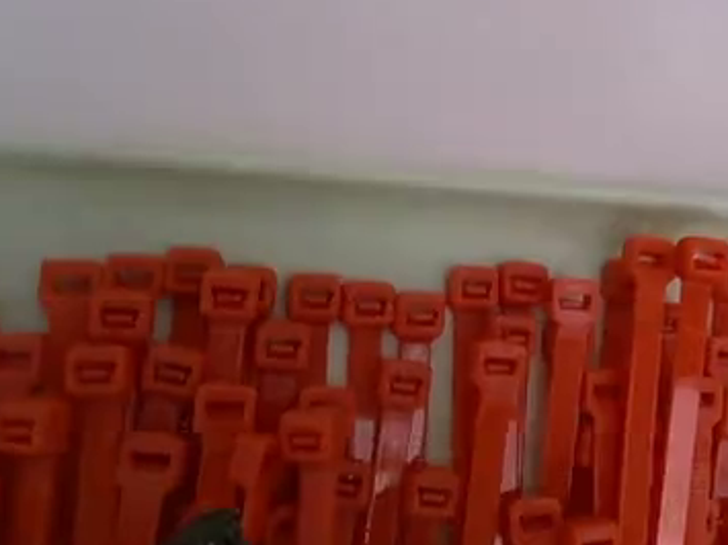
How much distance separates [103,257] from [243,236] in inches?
0.90

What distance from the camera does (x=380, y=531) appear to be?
0.450 ft

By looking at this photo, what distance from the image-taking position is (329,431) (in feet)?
0.43

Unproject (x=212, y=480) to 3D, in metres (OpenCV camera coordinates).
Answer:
(-0.023, 0.033, 0.133)

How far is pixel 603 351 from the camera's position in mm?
147

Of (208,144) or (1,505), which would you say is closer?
(1,505)

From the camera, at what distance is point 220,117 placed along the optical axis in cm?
15.3

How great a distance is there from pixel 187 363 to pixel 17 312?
0.095 feet

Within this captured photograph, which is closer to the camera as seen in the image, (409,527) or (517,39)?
(409,527)

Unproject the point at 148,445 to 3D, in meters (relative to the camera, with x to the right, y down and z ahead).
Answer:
(-0.033, 0.027, 0.132)

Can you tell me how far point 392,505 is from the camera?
0.454 feet

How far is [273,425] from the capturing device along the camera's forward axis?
5.42 inches

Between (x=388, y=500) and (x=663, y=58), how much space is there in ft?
0.36

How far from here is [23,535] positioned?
128mm

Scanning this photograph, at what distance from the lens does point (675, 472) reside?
138mm

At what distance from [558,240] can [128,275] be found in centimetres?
7.7

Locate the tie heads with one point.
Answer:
[495,433]

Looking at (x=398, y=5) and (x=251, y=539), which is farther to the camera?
(x=398, y=5)
